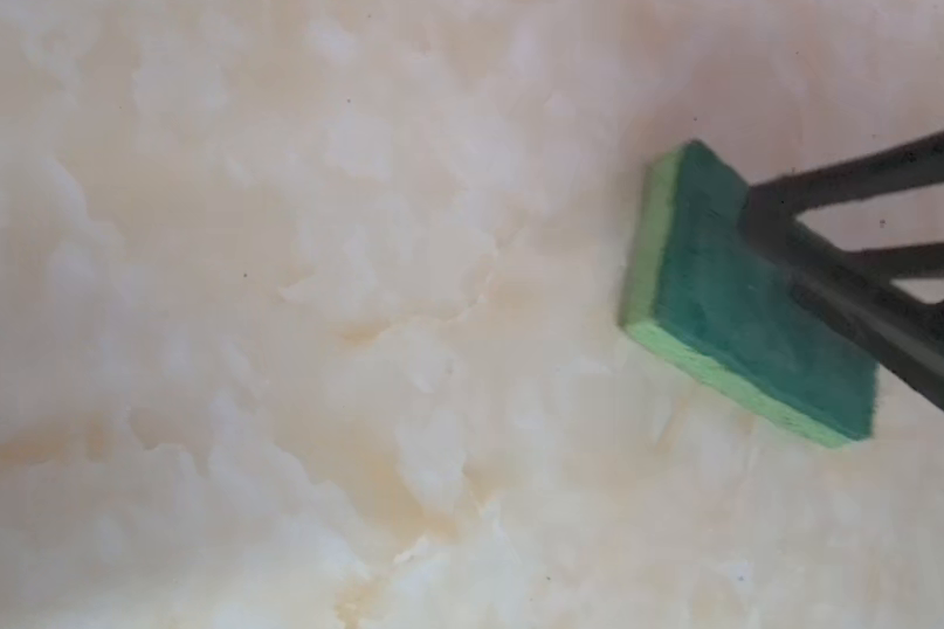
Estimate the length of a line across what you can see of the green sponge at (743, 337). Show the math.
True size ≈ 11.7 cm
Opposite edges: (645, 200), (818, 442)
Size in the image = √((818 − 645)² + (442 − 200)²) = 297 px
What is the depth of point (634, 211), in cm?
29.4
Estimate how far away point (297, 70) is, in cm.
23.5
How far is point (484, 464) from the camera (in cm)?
24.8
